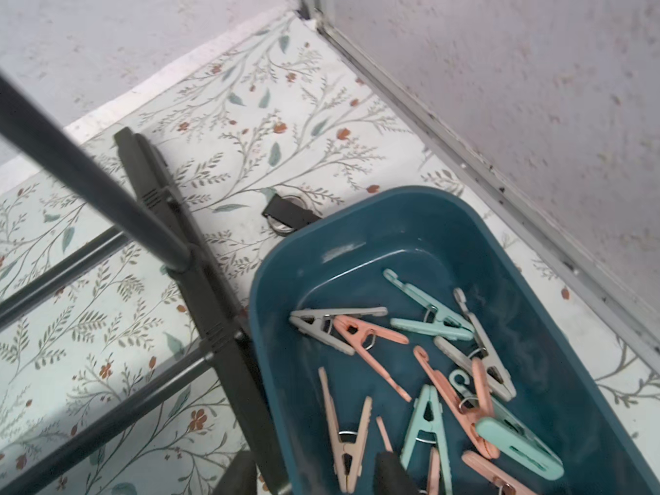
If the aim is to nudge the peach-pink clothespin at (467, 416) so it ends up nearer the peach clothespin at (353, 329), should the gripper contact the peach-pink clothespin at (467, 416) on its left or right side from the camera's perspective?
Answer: right
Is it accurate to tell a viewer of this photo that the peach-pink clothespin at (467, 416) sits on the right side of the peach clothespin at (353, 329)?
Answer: yes
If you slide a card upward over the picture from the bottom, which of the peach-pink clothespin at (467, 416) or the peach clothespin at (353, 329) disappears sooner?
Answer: the peach-pink clothespin
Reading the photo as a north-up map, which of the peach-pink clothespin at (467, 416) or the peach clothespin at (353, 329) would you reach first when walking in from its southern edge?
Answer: the peach-pink clothespin
